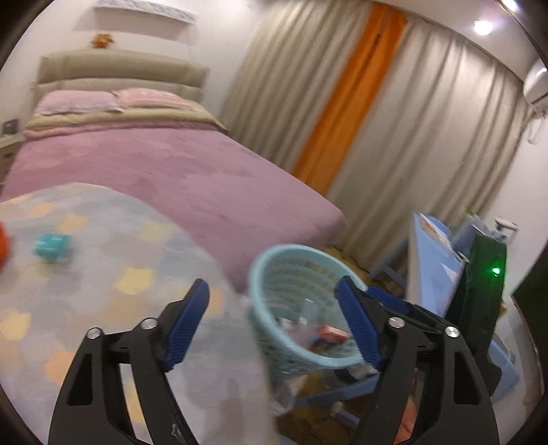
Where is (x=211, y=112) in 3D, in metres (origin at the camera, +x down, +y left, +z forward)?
(-1.489, 0.820, 2.366)

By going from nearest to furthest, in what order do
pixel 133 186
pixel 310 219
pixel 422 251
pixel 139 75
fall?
pixel 133 186, pixel 422 251, pixel 310 219, pixel 139 75

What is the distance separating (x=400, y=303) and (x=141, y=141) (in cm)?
135.8

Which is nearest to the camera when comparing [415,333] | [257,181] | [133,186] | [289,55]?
[415,333]

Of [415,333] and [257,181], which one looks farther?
[257,181]

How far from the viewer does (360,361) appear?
252mm

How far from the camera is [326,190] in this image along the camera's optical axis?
193.3cm

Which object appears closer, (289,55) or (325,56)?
(325,56)

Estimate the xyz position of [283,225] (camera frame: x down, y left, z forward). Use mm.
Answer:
(-7, -37, 865)

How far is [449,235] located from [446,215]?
18.6 cm

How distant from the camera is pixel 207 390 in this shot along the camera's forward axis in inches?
6.11

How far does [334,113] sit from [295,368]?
74.86 inches

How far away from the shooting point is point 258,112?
82.23 inches

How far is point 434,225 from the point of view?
134.5 cm

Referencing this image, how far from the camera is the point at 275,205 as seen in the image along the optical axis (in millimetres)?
971

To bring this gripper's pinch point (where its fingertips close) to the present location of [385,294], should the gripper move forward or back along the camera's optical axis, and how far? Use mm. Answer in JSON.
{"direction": "forward", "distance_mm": 81}

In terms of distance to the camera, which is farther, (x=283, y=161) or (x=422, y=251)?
(x=283, y=161)

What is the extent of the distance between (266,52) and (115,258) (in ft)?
8.642

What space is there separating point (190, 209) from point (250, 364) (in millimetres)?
590

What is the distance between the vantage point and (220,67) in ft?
6.553

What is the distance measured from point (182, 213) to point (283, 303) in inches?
16.81

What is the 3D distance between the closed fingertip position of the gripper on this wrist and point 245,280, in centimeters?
46.9

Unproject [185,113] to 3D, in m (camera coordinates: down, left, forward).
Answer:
(-0.951, 0.749, 1.467)

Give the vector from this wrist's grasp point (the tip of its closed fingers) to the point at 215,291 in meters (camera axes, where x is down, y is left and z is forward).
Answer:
(0.049, 0.076, 0.127)

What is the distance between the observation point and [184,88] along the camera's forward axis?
1.744 meters

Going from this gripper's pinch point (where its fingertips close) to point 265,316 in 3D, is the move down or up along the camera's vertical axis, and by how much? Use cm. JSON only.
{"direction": "down", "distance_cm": 8.7}

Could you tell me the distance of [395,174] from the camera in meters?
1.511
